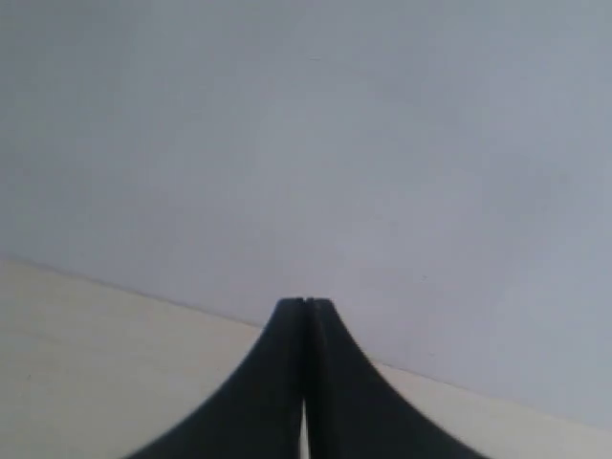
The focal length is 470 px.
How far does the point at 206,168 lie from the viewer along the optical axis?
0.51 metres

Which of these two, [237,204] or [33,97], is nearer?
[33,97]

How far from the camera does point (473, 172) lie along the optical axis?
0.55 meters

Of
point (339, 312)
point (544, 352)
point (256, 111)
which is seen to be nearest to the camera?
point (256, 111)

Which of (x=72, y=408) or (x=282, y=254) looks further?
(x=282, y=254)

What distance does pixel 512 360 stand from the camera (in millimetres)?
729

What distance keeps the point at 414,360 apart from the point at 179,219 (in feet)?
1.35

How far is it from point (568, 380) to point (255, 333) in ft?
1.70

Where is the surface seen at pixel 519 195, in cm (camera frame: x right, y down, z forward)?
(26.1, -1.5, 57.5)

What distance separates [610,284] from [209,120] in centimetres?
59.1

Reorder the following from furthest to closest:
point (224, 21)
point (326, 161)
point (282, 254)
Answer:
1. point (282, 254)
2. point (326, 161)
3. point (224, 21)

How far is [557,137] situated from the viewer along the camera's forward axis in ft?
1.77

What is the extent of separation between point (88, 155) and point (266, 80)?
0.653ft

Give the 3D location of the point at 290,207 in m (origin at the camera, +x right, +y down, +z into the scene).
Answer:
(-0.016, -0.001, 0.548)

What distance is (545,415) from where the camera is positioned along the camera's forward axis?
81.3 centimetres

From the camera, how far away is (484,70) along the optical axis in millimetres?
488

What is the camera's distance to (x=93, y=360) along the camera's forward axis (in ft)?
1.63

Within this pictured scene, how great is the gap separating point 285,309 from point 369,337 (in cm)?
59.4

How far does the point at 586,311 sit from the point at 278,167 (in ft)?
1.67

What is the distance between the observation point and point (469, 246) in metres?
0.61

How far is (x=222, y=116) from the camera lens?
0.48 metres

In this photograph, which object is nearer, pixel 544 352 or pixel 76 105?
pixel 76 105

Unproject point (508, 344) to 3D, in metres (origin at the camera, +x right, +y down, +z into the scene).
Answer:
(0.305, 0.204, 0.710)
